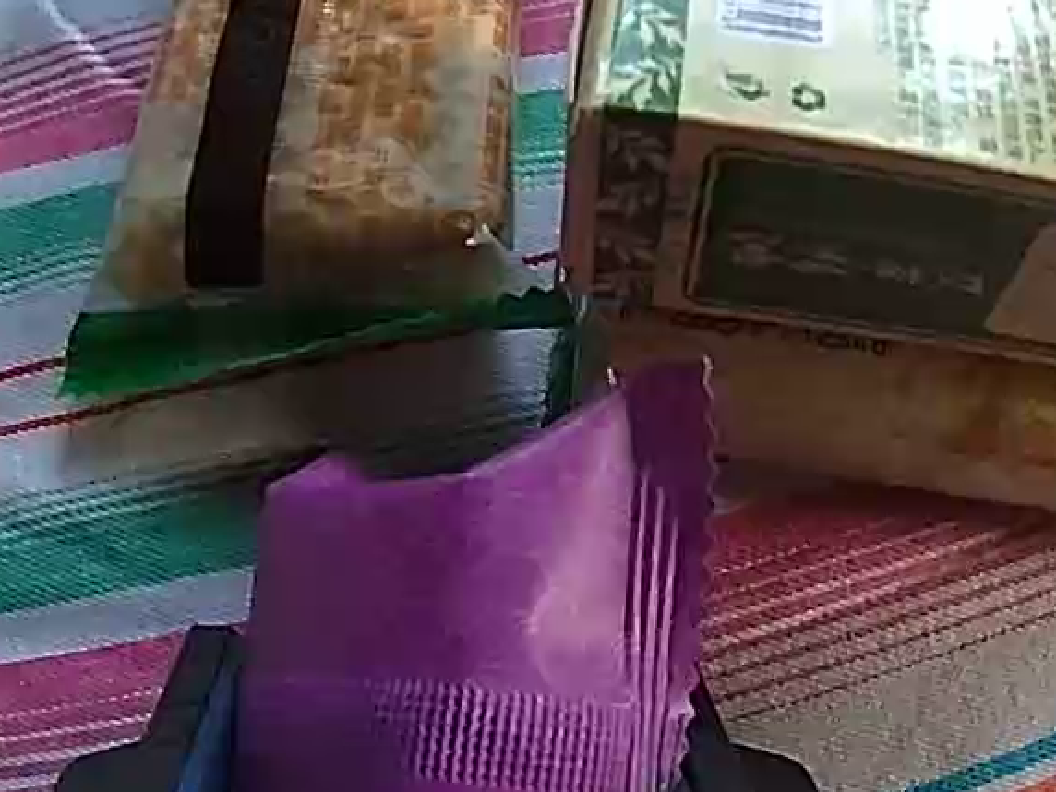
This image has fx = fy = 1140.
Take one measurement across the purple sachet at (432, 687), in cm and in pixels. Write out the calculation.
True size ≈ 4.0 cm
Endpoints: (245, 675), (691, 704)
Size in pixels = √((691 − 245)² + (704 − 675)²) = 447 px
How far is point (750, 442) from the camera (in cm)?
12.1
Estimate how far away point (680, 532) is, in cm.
10.0
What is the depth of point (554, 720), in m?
0.090
